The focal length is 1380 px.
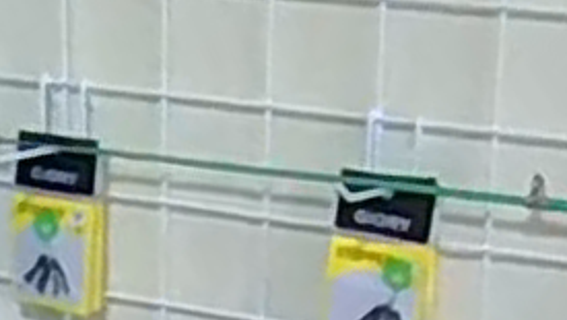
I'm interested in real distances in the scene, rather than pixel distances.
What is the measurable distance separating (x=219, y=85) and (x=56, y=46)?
0.094 metres

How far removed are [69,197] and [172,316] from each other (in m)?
0.087

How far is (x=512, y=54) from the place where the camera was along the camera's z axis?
63.5 cm

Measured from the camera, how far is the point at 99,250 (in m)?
0.728

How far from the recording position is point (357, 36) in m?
0.663

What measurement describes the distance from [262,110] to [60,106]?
0.116 metres

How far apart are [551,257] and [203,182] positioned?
0.181 meters

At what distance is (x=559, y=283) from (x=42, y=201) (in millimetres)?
269

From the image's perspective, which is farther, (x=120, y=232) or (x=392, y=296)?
(x=120, y=232)

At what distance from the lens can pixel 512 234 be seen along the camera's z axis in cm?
66.1

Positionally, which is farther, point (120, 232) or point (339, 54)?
point (120, 232)

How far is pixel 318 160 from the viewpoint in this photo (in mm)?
685

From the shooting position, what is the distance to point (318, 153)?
68.3cm

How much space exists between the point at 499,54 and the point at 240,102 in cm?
13.5

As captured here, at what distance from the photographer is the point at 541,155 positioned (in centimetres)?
63.8

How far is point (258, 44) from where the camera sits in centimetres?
68.2

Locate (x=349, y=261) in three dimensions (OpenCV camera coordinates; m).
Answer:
(0.032, 0.049, 0.673)

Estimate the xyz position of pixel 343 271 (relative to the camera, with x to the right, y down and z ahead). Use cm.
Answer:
(2.9, 5.5, 67.5)

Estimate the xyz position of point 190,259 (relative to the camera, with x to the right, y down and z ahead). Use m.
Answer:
(-0.049, 0.052, 0.728)

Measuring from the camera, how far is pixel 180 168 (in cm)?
71.4
